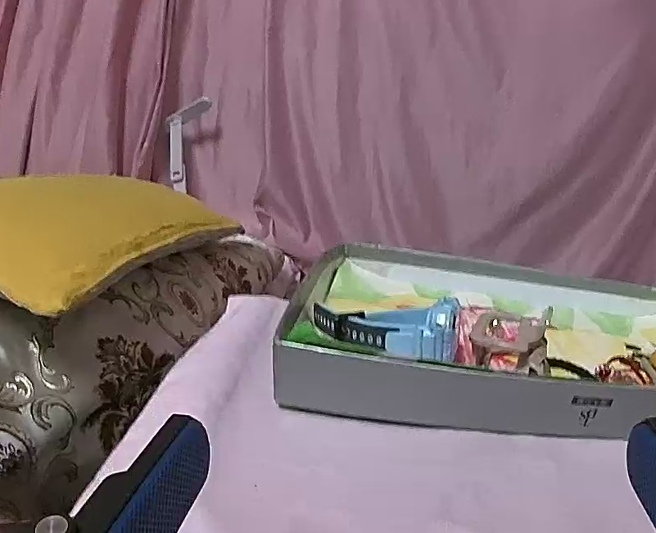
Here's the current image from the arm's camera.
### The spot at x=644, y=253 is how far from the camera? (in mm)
It's roughly 1312 millimetres from the lens.

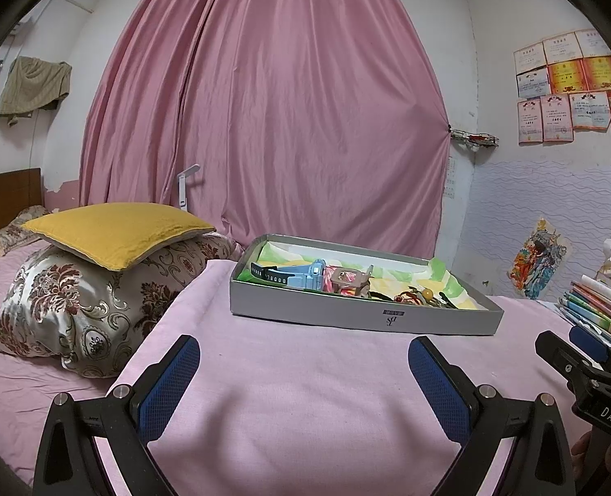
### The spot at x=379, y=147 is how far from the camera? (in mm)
It's roughly 1322 millimetres from the lens.

